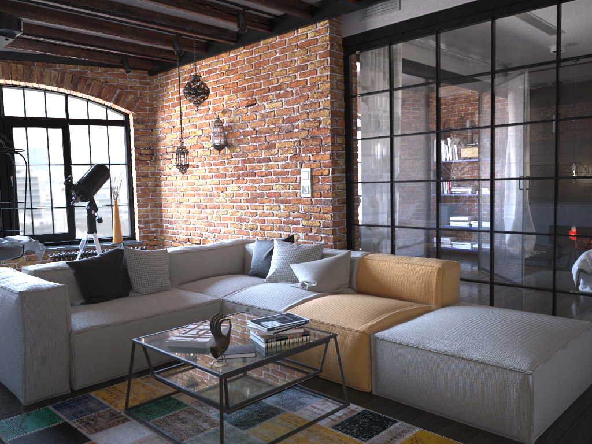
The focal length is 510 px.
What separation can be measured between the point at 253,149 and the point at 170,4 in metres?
1.59

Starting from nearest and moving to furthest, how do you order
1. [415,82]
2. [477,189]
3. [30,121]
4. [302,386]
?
[302,386] → [477,189] → [415,82] → [30,121]

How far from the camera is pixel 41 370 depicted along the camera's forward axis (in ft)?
9.46

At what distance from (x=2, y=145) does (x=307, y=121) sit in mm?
3731

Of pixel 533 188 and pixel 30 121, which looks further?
pixel 30 121

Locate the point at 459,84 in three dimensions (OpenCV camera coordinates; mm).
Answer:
(1208, -1041, 3779)

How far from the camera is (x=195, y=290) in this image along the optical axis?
4.10m

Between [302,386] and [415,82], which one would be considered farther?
[415,82]

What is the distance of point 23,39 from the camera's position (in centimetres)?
515

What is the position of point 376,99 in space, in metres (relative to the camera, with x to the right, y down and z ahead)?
(0.68, -1.06, 4.30)

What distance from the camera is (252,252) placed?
473 cm

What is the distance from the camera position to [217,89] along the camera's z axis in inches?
216

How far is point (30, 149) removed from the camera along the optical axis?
3928 cm

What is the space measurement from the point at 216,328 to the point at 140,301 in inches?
61.6

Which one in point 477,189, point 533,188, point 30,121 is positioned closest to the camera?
point 533,188

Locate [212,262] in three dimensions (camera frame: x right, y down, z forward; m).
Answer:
(-0.74, 0.33, 4.53)

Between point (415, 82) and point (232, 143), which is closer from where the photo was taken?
point (415, 82)

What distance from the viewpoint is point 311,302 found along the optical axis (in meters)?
3.44

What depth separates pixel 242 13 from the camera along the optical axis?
4.39 m

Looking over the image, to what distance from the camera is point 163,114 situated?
625 cm

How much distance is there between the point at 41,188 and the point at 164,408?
41.8 meters

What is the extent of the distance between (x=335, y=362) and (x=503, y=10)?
8.58 feet

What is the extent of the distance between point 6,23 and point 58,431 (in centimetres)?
246
